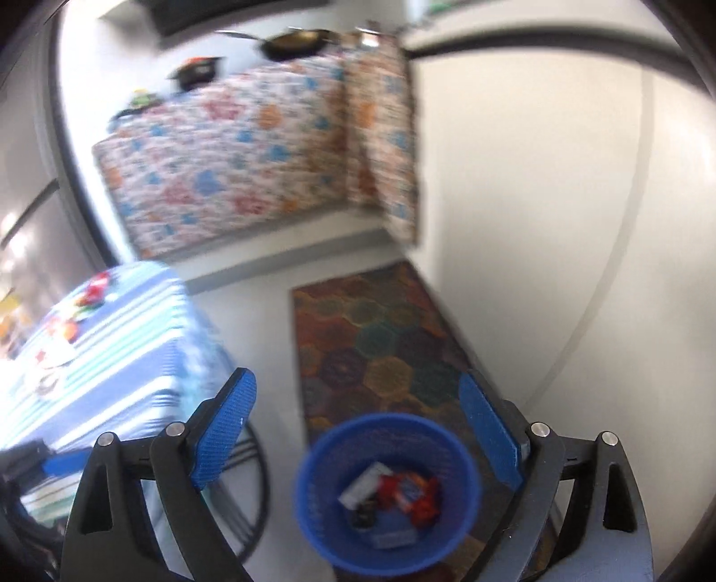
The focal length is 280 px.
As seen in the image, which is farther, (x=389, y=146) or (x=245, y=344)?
(x=245, y=344)

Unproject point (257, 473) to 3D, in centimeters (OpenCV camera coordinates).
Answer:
(-24.9, 44.9, 55.9)

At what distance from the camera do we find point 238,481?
539 mm

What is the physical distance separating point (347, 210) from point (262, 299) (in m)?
0.490

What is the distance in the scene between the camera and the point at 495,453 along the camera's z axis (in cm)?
6.9

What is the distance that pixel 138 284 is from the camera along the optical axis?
15.35 inches

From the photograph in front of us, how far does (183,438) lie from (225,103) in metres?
0.959

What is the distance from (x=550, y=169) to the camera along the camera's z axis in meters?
0.281

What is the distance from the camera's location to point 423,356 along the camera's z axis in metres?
0.775

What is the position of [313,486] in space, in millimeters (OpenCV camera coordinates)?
(-62, 282, 334)

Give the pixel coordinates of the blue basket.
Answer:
(313,506)

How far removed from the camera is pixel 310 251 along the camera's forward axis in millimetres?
1153

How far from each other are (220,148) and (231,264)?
19.54 inches

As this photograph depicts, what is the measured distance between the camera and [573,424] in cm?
31.7

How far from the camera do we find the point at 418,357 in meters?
0.774

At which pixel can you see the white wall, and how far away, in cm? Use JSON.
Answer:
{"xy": [537, 202], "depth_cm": 33.0}

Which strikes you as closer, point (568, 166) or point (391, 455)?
point (568, 166)

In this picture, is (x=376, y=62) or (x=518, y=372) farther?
(x=376, y=62)

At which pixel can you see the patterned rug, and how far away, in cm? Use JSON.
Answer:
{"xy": [358, 323], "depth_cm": 89.9}

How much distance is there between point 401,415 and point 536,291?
12.10 inches
